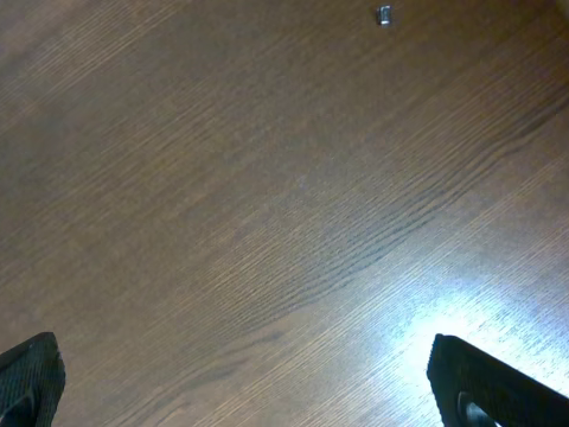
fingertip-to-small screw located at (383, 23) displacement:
11.4 cm right; 8.3 cm up; 29.7 cm forward
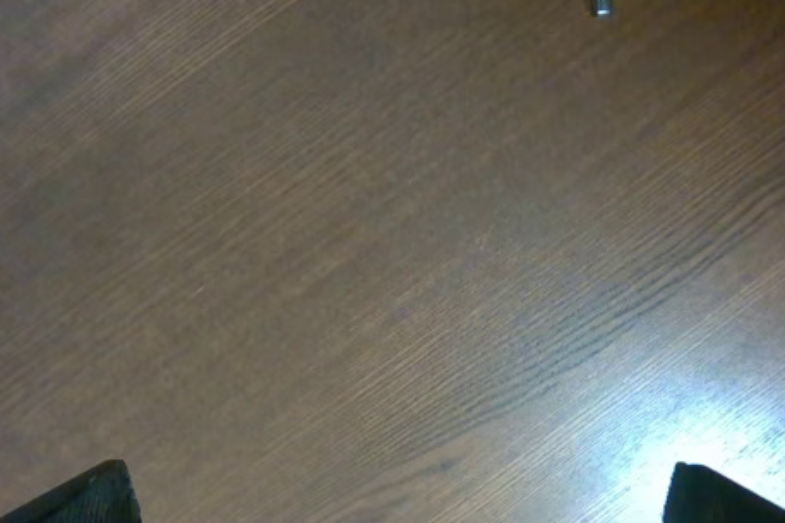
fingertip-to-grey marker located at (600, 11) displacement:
11.7 cm right; 8.4 cm up; 30.8 cm forward
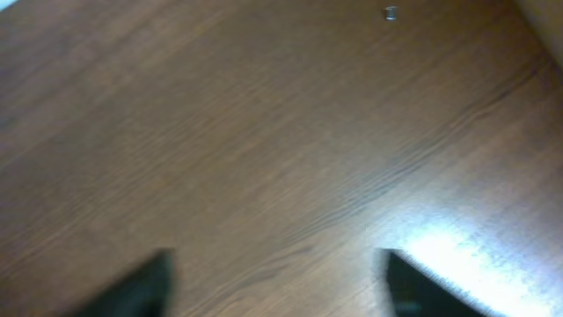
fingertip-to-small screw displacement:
13.1 cm right; 8.6 cm up; 30.2 cm forward
